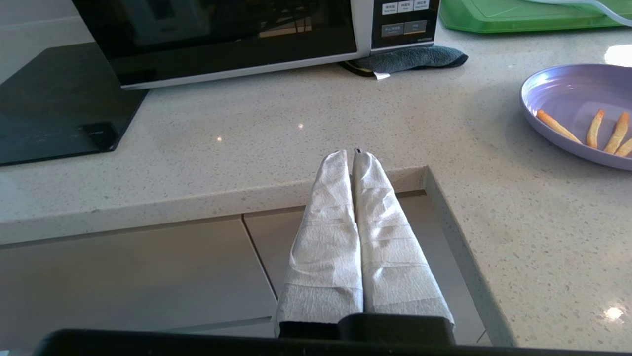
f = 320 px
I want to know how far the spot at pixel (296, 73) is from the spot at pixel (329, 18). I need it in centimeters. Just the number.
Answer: 9.2
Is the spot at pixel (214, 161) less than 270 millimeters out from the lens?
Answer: No.
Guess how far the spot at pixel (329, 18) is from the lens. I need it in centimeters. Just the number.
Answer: 43.7
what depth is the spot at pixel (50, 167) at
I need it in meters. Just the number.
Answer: 0.416
